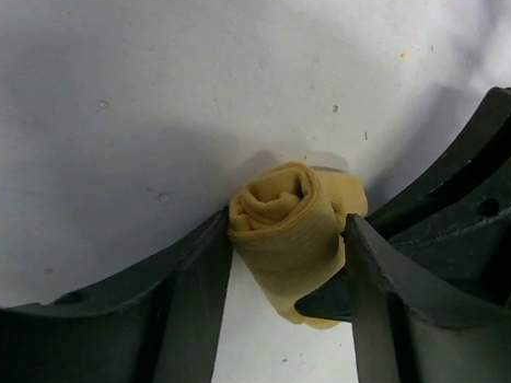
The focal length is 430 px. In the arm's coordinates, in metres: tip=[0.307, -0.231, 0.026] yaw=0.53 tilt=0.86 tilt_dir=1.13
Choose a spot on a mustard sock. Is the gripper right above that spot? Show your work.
Mustard sock: pixel (288, 216)
Going straight down, the gripper lands at: (257, 202)
Offset right in the image ≈ -0.004 m
Offset up in the image ≈ 0.007 m (as if seen from straight overhead; perspective puts the point's pixel below the landing spot)
Image right, in the arm's axes = (cos(yaw), sin(yaw)) = (cos(0.53), sin(0.53)) = (0.863, 0.506)
Image up, in the arm's axes = (-sin(yaw), cos(yaw)) = (-0.506, 0.863)
Move = offset right × image right + offset up × image up = -0.004 × (0.863, 0.506) + 0.007 × (-0.506, 0.863) = (-0.007, 0.004) m
New position = tip + move = (0.307, -0.231) + (-0.007, 0.004) = (0.300, -0.227) m
Distance to move = √((-0.007)² + 0.004²) = 0.008 m
Lined up (within 0.02 m)? 0.008 < 0.02, so yes
